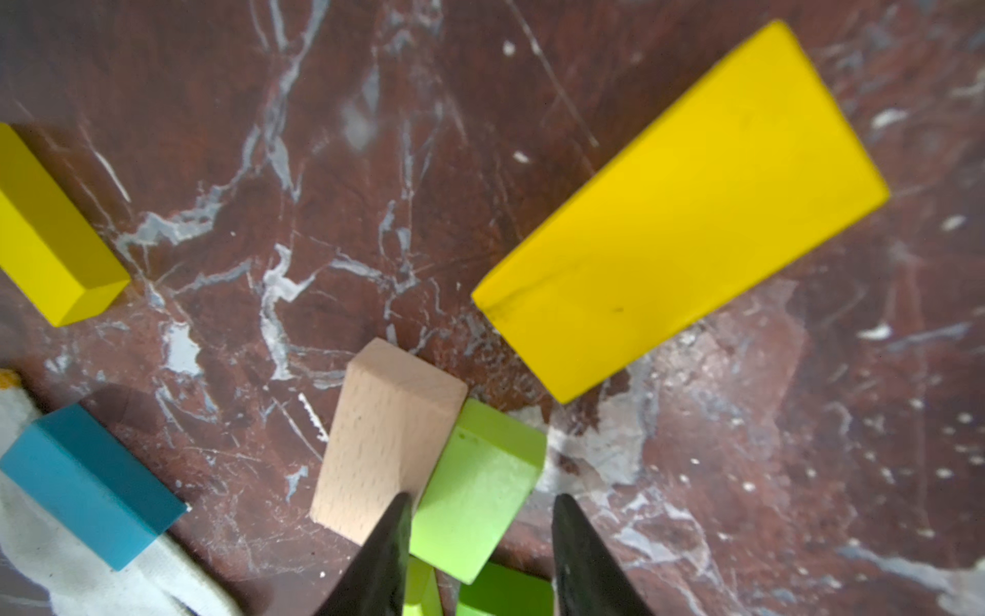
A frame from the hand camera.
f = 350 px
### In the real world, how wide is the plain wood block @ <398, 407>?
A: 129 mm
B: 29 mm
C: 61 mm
B

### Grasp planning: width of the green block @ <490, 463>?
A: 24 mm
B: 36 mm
A

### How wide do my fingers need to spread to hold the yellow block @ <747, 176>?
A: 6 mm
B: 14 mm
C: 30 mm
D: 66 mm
C

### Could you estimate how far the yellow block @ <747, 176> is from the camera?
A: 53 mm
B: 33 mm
A

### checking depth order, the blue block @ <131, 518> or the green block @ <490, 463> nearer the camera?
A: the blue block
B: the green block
B

